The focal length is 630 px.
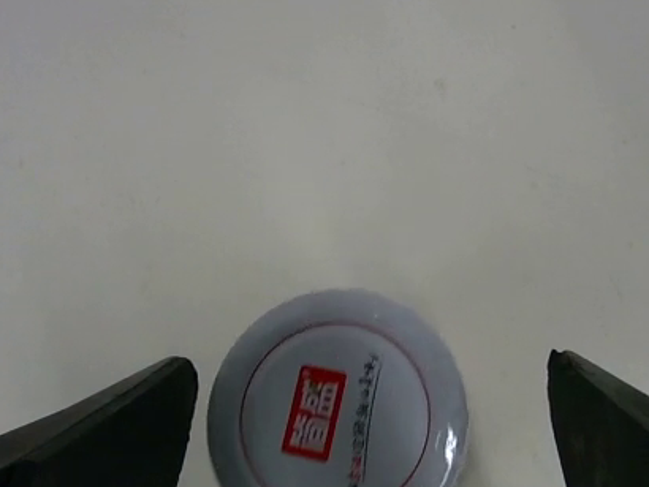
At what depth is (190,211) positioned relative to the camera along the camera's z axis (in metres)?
0.273

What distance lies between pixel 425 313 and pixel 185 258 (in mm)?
102

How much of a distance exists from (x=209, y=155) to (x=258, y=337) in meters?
0.151

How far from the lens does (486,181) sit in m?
0.248

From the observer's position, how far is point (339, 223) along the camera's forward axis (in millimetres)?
256

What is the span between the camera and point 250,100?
0.938 ft

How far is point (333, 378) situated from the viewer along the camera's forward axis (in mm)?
139

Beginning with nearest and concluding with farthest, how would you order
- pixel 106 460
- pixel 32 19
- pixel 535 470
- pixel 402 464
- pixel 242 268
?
pixel 106 460, pixel 402 464, pixel 535 470, pixel 242 268, pixel 32 19

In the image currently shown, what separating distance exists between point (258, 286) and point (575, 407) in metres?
0.155

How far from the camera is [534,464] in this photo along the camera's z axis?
208 mm

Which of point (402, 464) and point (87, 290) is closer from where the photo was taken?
point (402, 464)

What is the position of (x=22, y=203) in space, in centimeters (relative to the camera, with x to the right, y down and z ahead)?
(-13.3, -1.7, 29.3)

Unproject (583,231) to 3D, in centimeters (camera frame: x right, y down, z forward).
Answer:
(9.9, -0.5, 23.2)

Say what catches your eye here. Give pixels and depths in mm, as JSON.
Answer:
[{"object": "white-lidded jar", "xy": [339, 419], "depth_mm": 136}]

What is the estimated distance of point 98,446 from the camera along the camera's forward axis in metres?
0.103

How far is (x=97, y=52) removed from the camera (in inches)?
12.35

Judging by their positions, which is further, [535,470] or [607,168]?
[607,168]

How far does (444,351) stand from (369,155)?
139mm
